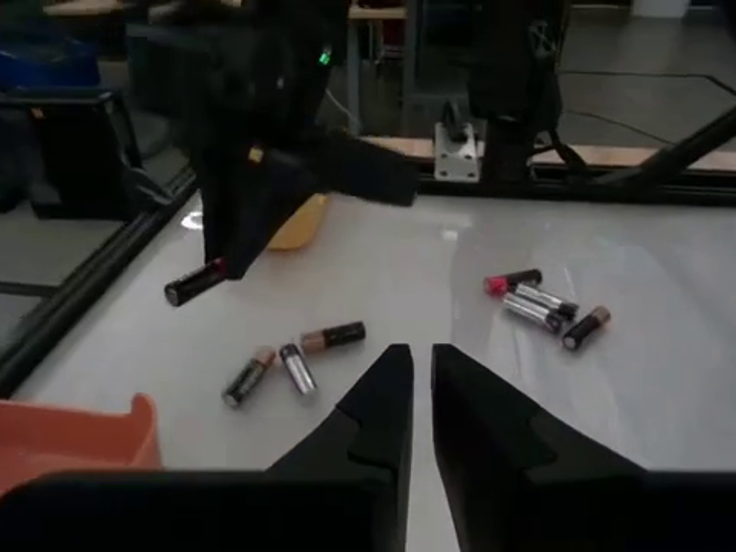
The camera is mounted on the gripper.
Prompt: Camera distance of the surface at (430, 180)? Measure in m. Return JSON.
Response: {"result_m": 0.566}

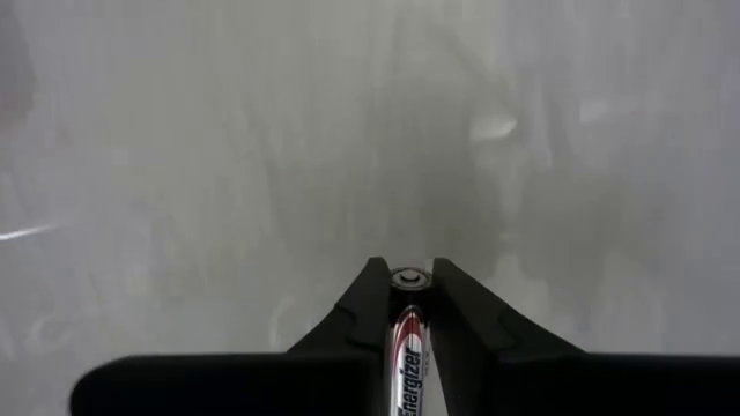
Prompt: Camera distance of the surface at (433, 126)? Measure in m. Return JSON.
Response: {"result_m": 0.115}

